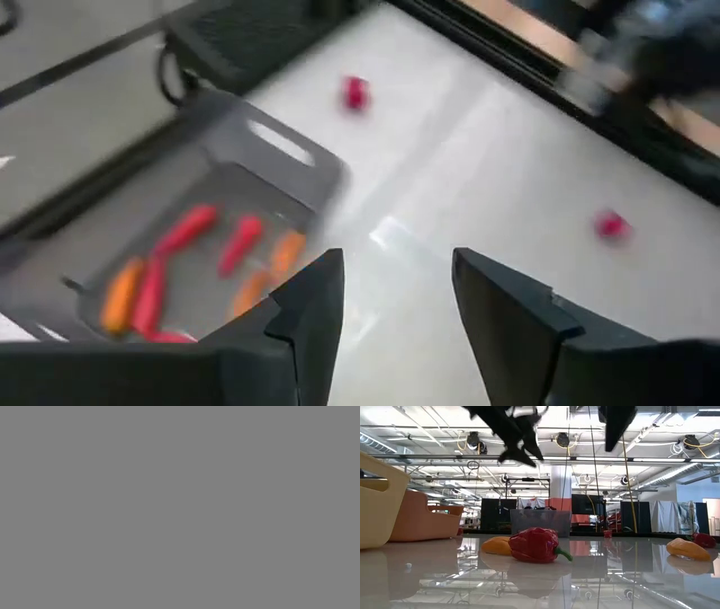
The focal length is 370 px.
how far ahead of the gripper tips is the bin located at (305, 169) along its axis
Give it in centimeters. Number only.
19.8

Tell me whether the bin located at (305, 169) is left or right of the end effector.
left

